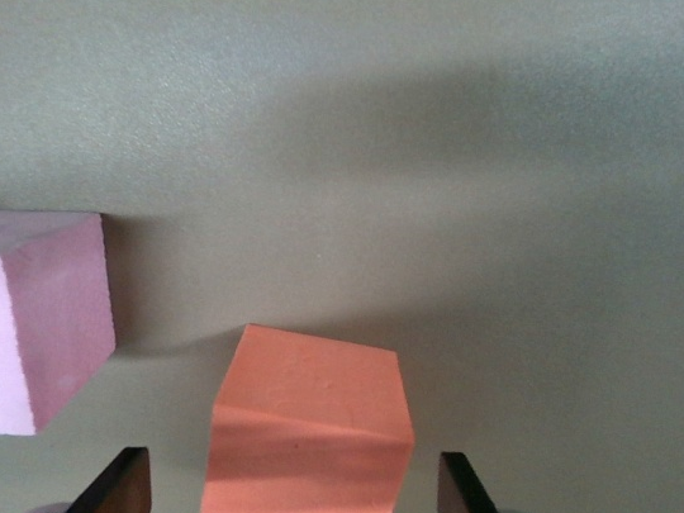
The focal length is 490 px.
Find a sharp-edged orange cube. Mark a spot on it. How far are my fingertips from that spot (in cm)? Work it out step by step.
Where the fingertips would meet: pixel (295, 477), depth ≈ 16.4 cm
Sharp-edged orange cube: pixel (305, 449), depth ≈ 15.0 cm
Forward = object depth − fingertip depth = 15.0 − 16.4 = -1.4 cm
Right of the fingertips ≈ 0.4 cm
Down from the fingertips ≈ -1.4 cm
Straight-line distance = √(forward² + right² + down²) = √((-1.4)² + 0.4² + (-1.4)²) = 2.0 cm
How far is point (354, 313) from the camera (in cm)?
19.8
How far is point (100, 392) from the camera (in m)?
0.216
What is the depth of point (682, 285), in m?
0.189
